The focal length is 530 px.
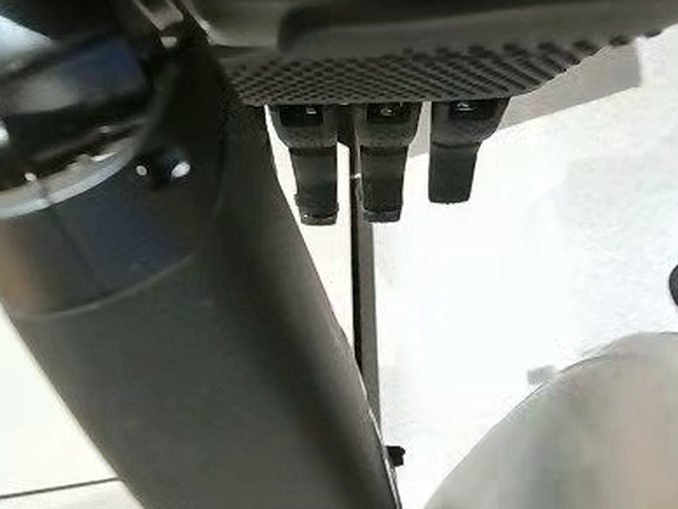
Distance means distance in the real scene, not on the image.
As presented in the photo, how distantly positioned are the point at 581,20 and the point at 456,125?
0.083 m

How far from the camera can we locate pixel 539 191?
28.19 inches

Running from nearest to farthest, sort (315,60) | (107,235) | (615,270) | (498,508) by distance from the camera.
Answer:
(107,235) → (315,60) → (498,508) → (615,270)

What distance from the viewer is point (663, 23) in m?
0.065

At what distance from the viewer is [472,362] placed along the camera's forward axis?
71.9 centimetres

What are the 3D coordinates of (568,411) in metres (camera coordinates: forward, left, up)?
(0.133, -0.058, -0.040)

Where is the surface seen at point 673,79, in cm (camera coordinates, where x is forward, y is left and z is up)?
(64.5, -39.0, 20.2)

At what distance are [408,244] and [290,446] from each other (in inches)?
30.08

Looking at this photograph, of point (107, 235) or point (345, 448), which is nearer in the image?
point (107, 235)

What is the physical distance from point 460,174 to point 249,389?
129 mm

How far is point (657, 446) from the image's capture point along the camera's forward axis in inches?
4.71

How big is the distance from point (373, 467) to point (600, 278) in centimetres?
64.6

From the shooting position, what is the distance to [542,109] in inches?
29.02

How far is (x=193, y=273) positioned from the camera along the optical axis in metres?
0.052

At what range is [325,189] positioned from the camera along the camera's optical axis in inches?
6.64

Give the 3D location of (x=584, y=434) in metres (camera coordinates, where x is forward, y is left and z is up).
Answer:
(0.123, -0.058, -0.042)

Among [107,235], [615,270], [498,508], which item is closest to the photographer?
[107,235]

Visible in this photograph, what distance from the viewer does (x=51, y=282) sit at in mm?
50

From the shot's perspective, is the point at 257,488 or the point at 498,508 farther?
the point at 498,508

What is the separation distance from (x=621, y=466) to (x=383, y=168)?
3.98 inches

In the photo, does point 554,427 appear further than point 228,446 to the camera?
Yes

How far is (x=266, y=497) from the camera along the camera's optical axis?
70mm

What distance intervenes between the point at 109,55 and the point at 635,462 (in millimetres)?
125
